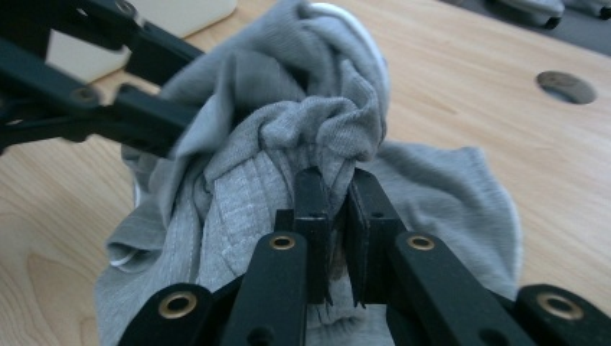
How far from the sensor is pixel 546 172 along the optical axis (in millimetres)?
225

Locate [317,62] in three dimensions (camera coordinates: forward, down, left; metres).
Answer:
(0.104, -0.037, -0.005)

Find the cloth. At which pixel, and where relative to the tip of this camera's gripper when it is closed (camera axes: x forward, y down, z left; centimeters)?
(317, 137), offset (-1.4, -1.9, 0.5)

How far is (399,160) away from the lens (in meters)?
0.187

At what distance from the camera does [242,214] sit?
0.096 meters

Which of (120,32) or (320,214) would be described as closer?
(320,214)

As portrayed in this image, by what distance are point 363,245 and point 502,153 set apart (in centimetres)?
21.2

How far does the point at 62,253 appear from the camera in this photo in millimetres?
179

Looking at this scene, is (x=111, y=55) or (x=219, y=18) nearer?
(x=111, y=55)

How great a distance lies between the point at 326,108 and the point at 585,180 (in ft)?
0.758

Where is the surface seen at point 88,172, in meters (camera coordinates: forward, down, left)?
(0.215, -0.001, 0.150)

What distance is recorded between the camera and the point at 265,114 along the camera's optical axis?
0.347 feet

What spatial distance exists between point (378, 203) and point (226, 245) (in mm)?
47

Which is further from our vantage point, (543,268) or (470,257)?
(543,268)

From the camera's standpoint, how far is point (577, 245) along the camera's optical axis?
0.623 ft

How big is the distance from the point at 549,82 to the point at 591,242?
17.1 centimetres

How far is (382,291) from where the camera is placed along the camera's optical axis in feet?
0.251

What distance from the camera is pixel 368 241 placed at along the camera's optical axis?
2.93 inches
